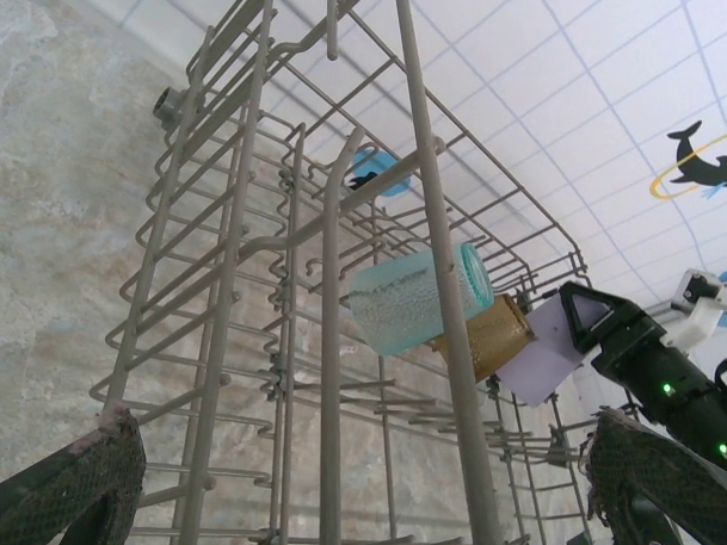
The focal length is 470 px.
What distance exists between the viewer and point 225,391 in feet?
1.06

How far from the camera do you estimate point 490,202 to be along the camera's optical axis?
64.2cm

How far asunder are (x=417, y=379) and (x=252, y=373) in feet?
0.70

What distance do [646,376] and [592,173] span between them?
0.990 feet

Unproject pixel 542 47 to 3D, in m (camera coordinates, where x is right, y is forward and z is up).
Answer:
(0.178, 0.466, 0.224)

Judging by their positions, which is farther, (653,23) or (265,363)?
(653,23)

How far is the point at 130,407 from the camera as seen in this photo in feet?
0.87

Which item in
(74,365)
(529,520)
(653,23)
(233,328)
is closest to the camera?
(74,365)

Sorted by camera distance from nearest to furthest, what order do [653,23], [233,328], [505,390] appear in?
[233,328] → [653,23] → [505,390]

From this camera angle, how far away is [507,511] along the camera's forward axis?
20.27 inches

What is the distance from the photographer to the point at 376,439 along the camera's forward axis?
1.357 feet

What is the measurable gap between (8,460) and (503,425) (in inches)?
19.30

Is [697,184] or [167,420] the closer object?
[167,420]

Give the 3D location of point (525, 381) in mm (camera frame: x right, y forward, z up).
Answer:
(170, 487, -114)

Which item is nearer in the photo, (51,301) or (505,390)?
(51,301)

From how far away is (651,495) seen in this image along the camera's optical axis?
0.251 feet

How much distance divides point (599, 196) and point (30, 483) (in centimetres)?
70.1

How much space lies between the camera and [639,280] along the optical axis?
82.2 centimetres

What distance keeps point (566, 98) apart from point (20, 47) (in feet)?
1.65

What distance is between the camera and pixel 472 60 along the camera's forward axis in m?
0.47

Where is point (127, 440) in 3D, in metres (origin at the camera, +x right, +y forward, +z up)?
(-0.045, 0.088, -0.032)

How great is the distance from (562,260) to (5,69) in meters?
0.72

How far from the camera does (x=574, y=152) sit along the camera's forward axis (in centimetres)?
57.8
